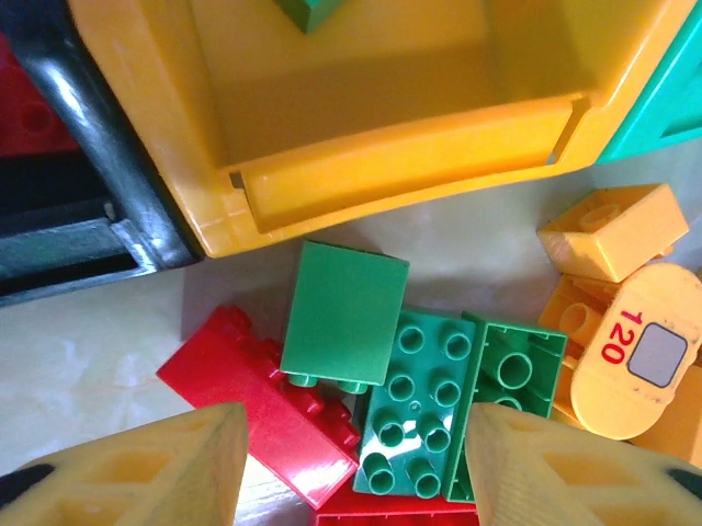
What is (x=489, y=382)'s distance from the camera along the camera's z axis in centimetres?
15.2

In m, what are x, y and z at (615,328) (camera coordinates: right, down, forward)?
(0.087, 0.022, 0.141)

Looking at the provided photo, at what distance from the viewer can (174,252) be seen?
0.362 feet

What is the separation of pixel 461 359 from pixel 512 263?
0.152 ft

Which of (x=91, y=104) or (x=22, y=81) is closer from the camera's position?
(x=91, y=104)

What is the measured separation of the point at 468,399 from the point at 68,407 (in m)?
0.14

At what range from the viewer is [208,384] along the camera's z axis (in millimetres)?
121

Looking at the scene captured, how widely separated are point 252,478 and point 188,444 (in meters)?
0.10

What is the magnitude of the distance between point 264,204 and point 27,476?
70 millimetres

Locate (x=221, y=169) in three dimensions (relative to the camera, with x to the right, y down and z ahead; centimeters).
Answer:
(-3.0, -2.1, 9.8)

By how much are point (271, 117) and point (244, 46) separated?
2.4 cm

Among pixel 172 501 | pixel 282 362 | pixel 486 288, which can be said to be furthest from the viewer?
pixel 486 288

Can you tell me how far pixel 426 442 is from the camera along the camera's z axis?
0.14m

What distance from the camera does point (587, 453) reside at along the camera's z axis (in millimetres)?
69

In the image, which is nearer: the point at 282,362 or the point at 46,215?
the point at 46,215

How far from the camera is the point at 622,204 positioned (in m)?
0.14

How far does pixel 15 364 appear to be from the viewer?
141mm

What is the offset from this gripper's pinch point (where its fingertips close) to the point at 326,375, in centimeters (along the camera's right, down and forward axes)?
(-0.8, 0.3, 3.1)

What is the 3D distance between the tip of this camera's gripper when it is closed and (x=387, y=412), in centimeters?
5.4

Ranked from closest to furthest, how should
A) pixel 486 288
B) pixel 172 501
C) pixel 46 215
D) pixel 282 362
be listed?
1. pixel 172 501
2. pixel 46 215
3. pixel 282 362
4. pixel 486 288

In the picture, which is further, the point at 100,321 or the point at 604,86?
the point at 100,321

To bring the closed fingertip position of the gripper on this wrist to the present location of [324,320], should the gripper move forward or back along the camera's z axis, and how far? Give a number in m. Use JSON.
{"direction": "forward", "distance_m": 0.029}

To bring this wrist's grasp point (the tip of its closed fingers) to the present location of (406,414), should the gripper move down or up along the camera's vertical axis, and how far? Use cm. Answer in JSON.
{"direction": "down", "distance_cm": 2.1}

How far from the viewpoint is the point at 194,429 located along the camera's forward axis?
76 millimetres

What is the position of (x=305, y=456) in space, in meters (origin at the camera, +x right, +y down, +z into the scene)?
(-0.014, 0.058, 0.127)

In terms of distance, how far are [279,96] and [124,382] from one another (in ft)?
0.36

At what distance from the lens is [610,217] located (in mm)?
141
